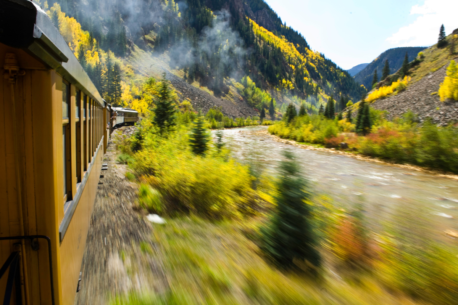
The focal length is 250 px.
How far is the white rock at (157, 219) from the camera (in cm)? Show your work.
Opposite edges: (146, 216), (165, 221)
Real span: about 42.3 cm
Span in pixels = sqrt((165 - 146)^2 + (221 - 216)^2) = 20 px
Depth = focal length * real span / span in pixels = 250 * 42.3 / 20 = 528.8 cm
